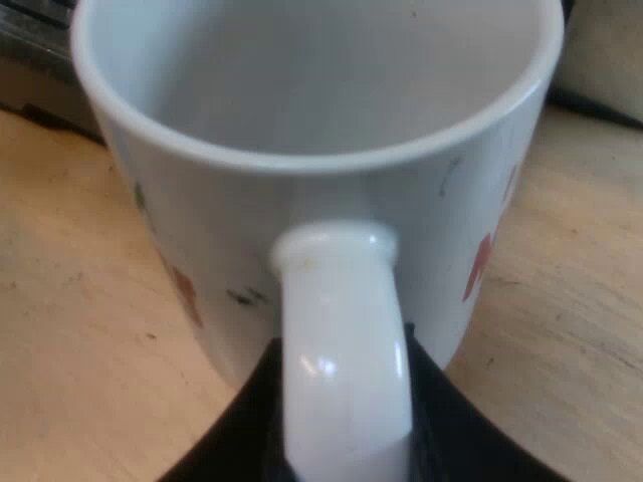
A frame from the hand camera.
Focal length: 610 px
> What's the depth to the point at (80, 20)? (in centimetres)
Its depth is about 10.9 cm.
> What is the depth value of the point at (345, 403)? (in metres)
Estimated at 0.072 m.
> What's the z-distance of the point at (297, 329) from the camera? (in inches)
Maybe 3.2 in.
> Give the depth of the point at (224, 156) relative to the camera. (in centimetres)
8.3 cm.
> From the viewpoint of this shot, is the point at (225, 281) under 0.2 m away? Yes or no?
yes
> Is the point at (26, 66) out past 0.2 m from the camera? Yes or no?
yes
